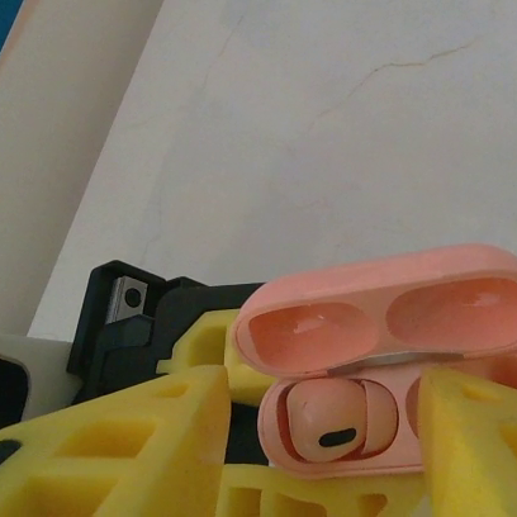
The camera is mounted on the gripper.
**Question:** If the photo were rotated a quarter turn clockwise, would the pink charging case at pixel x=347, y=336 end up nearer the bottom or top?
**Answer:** bottom

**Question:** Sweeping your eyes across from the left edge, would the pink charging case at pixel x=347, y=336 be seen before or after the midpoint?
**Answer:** after

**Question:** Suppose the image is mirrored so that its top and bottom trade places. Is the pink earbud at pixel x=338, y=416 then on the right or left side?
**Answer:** right

